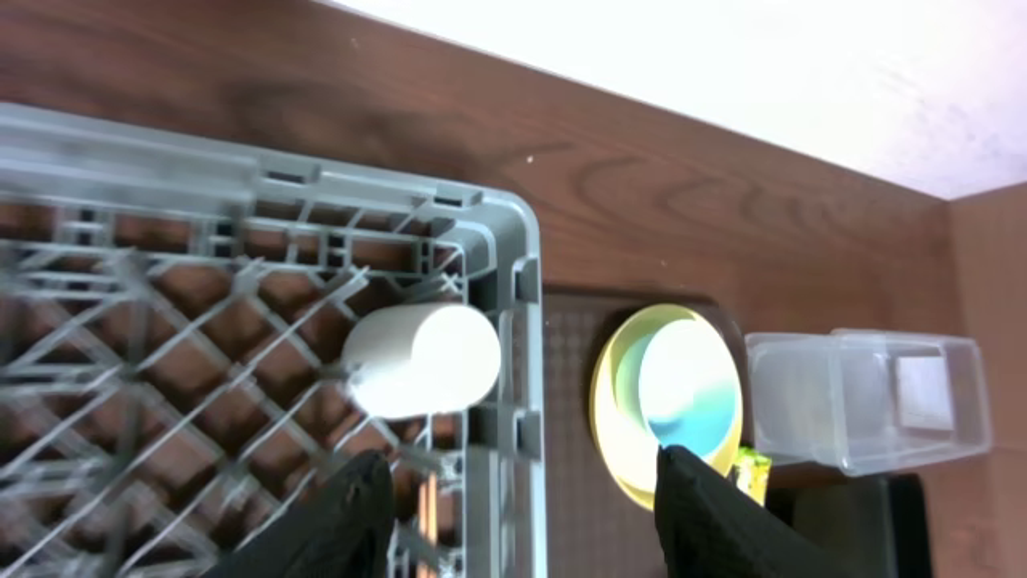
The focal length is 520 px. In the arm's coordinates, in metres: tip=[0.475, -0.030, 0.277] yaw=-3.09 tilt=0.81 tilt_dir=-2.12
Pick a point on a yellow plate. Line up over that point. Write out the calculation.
Yellow plate: pixel (629, 448)
Going straight down, the gripper lands at: (291, 411)
Error right in the image: about 0.280 m
Error up in the image: about -0.037 m
Image right, in the arm's axes = (cos(yaw), sin(yaw)) = (cos(-3.09), sin(-3.09)) = (-0.999, -0.052)
Image up, in the arm's axes = (-sin(yaw), cos(yaw)) = (0.052, -0.999)
Move = error right * image right + error up * image up = 0.280 * (-0.999, -0.052) + (-0.037) * (0.052, -0.999) = (-0.282, 0.022) m
New position = tip + move = (0.475, -0.030) + (-0.282, 0.022) = (0.193, -0.008) m
Length of the move = sqrt((-0.282)^2 + 0.022^2) = 0.283 m
Lined up to begin with (within 0.02 m)? 0.283 >= 0.02, so no
